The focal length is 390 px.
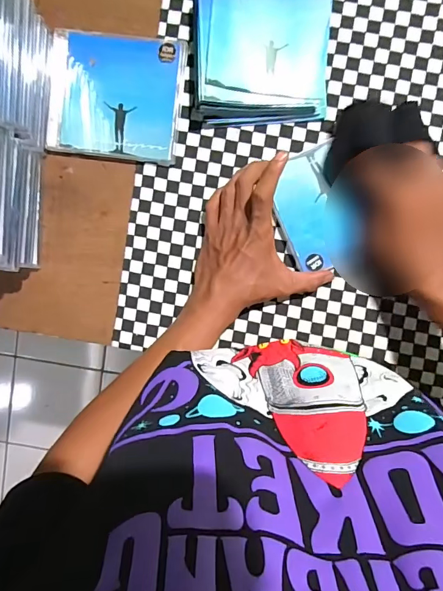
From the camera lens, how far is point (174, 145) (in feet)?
1.40

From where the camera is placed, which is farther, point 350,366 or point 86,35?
point 86,35

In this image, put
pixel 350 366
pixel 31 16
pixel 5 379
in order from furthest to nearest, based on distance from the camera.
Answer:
pixel 5 379 → pixel 31 16 → pixel 350 366

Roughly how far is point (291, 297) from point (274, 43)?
0.26 metres

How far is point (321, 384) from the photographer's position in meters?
0.28

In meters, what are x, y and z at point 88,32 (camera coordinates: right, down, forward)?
(-0.146, -0.288, 0.429)

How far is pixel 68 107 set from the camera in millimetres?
431

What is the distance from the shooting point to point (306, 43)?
0.40 m

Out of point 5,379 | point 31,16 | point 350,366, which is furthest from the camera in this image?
point 5,379

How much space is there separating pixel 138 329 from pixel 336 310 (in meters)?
0.22

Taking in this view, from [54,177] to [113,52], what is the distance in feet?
0.50

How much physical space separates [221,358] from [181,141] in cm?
24.7

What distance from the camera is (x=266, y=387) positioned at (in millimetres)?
291

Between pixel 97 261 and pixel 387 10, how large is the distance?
0.41 m

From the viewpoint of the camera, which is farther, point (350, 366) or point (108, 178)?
point (108, 178)

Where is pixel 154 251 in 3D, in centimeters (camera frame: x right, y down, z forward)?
(-7.5, -4.9, 44.0)

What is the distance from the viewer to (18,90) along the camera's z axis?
1.262 feet

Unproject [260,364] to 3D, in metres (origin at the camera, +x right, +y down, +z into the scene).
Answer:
(0.031, 0.056, 0.316)

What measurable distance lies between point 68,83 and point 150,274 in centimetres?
22.4

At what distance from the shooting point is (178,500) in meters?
0.18

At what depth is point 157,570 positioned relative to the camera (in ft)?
0.50

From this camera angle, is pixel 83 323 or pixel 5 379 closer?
pixel 83 323

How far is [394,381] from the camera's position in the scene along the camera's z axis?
29.2 cm
